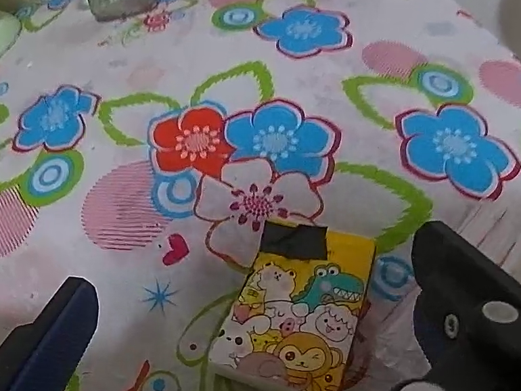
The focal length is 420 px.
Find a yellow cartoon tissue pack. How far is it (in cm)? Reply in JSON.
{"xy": [284, 339], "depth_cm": 14.9}
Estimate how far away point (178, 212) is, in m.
0.224
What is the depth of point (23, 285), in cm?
19.8
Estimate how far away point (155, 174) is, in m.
0.245
